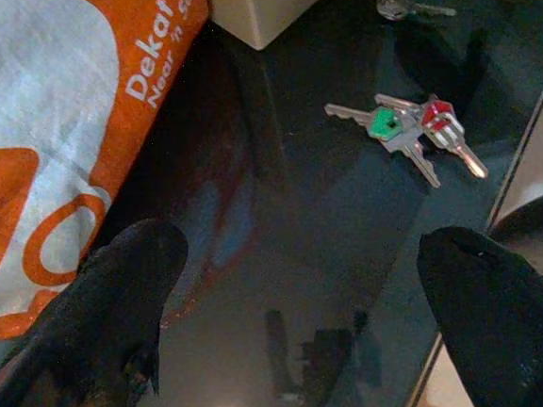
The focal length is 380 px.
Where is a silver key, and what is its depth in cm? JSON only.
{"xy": [448, 138], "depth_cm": 23.3}
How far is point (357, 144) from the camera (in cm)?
25.4
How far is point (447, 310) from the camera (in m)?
0.087
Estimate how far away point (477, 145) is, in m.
0.242
